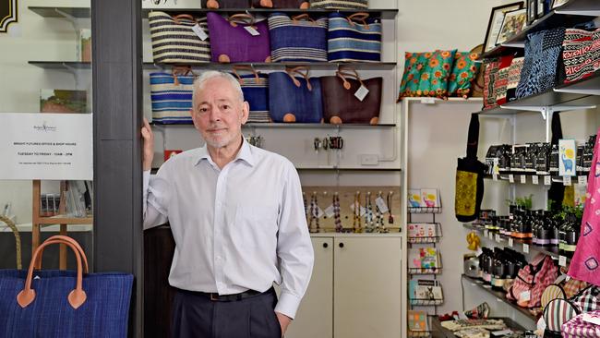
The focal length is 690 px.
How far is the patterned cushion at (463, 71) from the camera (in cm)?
536.7
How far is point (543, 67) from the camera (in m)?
3.506
